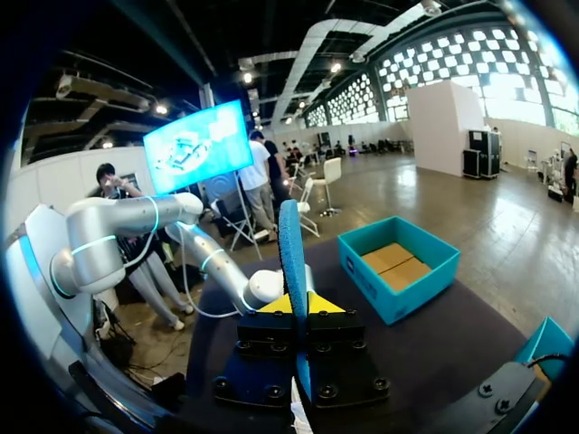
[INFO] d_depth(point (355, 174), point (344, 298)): 4.7 meters
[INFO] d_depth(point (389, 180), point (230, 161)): 2.8 meters
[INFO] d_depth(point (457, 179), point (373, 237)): 2.8 meters
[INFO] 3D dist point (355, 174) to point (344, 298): 5.2 meters
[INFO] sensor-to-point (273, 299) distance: 0.5 meters
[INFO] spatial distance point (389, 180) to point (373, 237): 4.2 meters
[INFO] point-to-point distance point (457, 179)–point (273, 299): 5.3 meters
